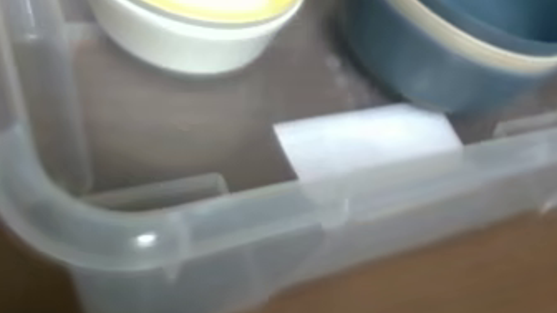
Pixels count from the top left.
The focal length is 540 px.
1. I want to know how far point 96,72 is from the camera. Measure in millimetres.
About 311 millimetres
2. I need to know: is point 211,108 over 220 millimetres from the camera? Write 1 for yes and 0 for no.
1
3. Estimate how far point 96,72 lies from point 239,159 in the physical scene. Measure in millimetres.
About 87 millimetres
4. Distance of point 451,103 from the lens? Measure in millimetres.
About 326 millimetres
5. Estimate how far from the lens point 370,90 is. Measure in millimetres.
About 357 millimetres
